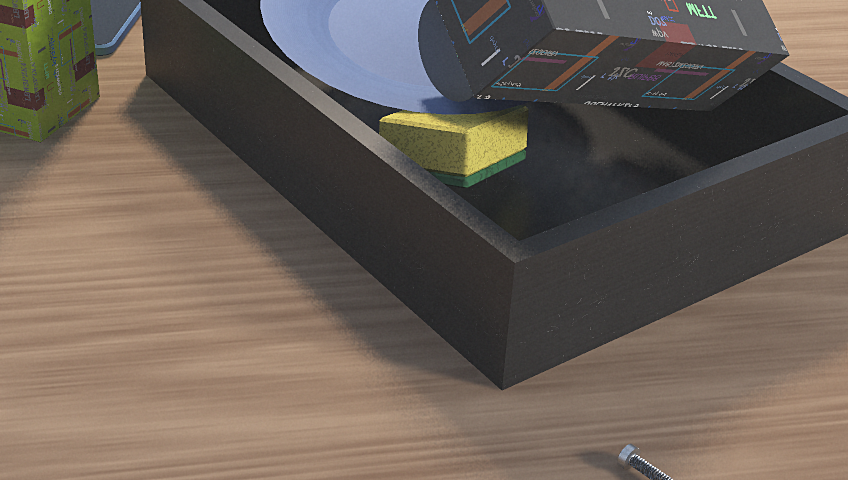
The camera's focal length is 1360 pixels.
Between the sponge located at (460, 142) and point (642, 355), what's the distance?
~152 millimetres
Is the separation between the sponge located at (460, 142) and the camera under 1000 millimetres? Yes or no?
yes
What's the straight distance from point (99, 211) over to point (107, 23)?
~227 millimetres
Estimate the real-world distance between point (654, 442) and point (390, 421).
~122 millimetres
